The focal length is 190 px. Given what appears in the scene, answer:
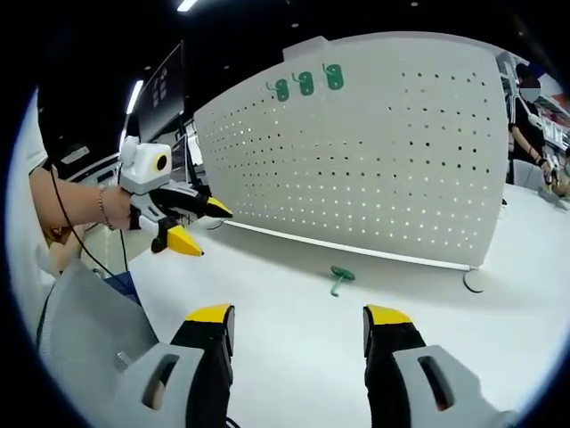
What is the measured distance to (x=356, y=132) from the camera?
0.839 feet

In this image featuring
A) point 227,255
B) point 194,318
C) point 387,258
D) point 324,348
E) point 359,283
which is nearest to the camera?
point 194,318

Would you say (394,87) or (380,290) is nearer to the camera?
(394,87)

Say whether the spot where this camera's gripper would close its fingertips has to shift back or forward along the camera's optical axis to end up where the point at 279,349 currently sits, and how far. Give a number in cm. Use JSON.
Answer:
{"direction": "forward", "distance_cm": 6.7}

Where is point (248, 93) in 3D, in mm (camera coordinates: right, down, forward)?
(-101, -265, 323)

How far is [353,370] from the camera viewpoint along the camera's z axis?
0.501ft

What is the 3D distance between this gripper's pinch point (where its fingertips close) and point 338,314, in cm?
13.8

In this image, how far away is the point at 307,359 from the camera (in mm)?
177

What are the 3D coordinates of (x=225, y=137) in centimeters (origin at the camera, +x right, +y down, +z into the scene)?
(-17.6, -20.5, 41.8)

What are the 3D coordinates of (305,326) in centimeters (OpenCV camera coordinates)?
(1.2, 14.4, 22.4)

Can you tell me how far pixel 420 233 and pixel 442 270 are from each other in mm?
85

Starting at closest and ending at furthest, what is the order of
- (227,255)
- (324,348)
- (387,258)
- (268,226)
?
(324,348) < (387,258) < (227,255) < (268,226)

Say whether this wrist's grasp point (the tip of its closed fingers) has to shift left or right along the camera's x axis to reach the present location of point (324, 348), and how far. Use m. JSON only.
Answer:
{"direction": "right", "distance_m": 0.023}

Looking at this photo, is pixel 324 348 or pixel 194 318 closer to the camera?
pixel 194 318

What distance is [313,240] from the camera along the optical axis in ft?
1.328

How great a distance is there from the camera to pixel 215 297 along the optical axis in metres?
0.292

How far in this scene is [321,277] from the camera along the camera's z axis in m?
0.307

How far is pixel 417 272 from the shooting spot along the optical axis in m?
0.267

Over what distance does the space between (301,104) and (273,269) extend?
303 mm

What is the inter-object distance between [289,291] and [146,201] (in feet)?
0.838

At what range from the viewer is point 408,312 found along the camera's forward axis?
0.204m

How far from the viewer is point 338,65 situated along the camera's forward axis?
213mm

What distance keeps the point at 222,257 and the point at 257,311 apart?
0.643 feet

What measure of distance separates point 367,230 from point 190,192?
0.311m

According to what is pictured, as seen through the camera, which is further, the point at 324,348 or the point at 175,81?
the point at 175,81

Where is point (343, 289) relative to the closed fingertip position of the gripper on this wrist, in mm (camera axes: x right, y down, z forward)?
(63, 54, 147)

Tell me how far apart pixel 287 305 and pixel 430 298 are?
220 millimetres
